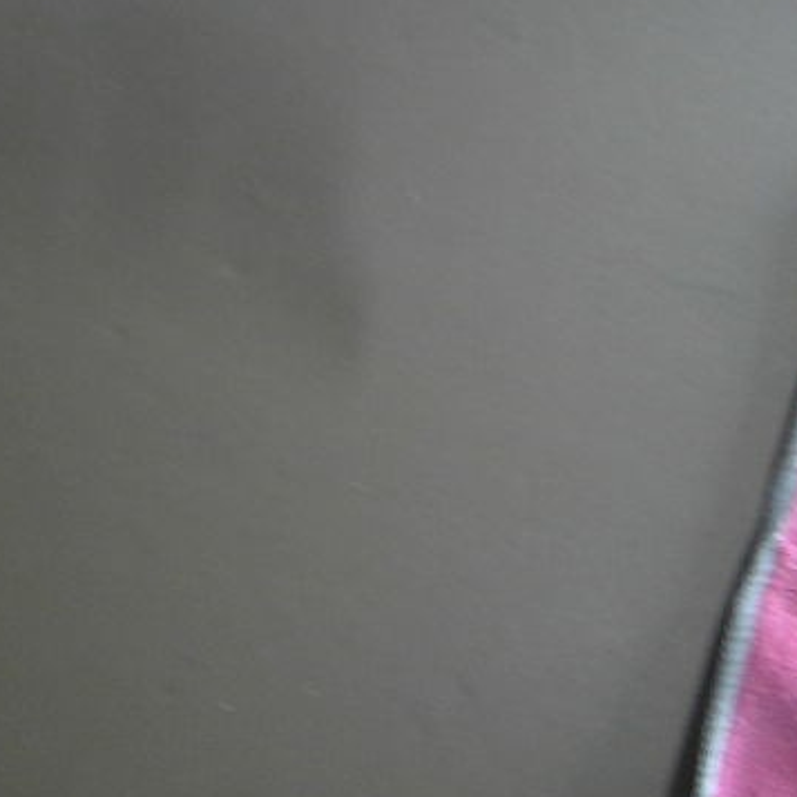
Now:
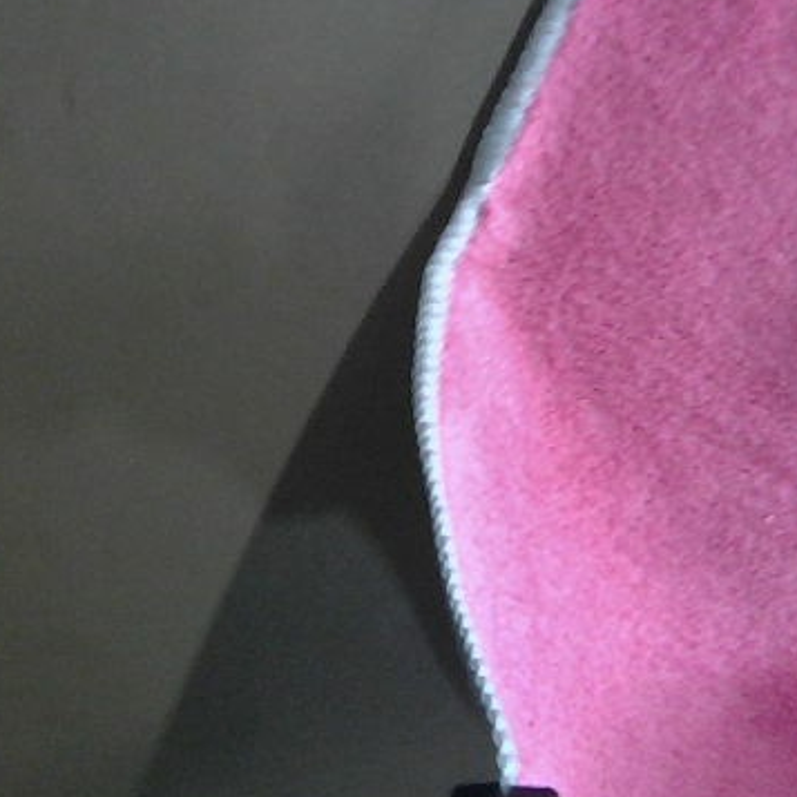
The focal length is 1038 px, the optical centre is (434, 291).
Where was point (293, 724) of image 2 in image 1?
out of view
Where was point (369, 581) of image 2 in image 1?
out of view
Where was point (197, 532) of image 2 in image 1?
out of view
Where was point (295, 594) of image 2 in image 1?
out of view
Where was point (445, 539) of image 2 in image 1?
out of view
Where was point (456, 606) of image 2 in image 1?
out of view
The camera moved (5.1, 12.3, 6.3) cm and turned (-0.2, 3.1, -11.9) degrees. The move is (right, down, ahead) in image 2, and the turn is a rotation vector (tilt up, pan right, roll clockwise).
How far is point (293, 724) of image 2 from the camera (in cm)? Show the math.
In image 1: out of view, so can't triangulate
Estimated depth ~ 22.4 cm
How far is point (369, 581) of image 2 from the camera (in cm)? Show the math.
In image 1: out of view, so can't triangulate
Estimated depth ~ 22.4 cm
